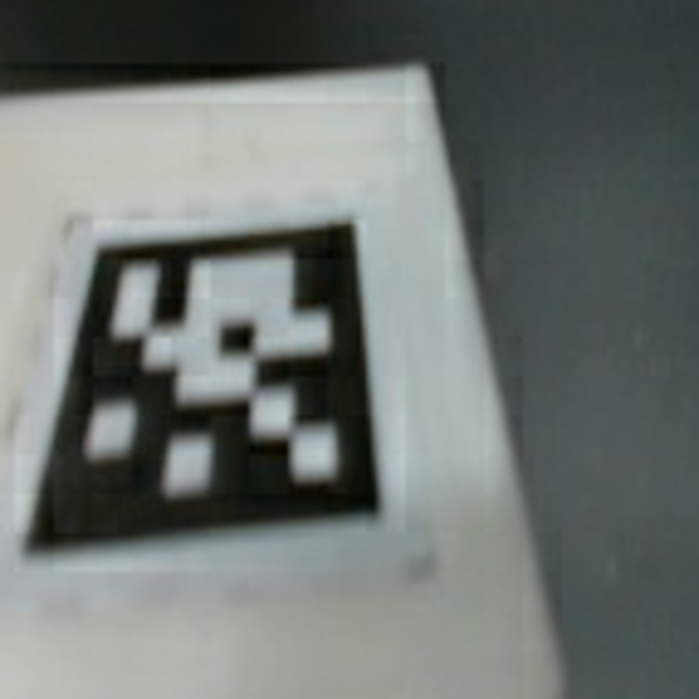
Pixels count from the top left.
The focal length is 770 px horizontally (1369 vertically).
Q1. Find the distance between the spot at pixel (x=623, y=535) and the camera.
A1. approximately 0.146 metres

Q2. Find the distance between the spot at pixel (x=691, y=17) and the camera.
A2. approximately 0.118 metres

Q3. Find the distance between the spot at pixel (x=672, y=681) and the camera.
A3. approximately 0.156 metres

Q4. Find the distance between the spot at pixel (x=501, y=168) and the camera.
A4. approximately 0.125 metres

Q5. Find the distance between the spot at pixel (x=647, y=12) and the camera.
A5. approximately 0.118 metres

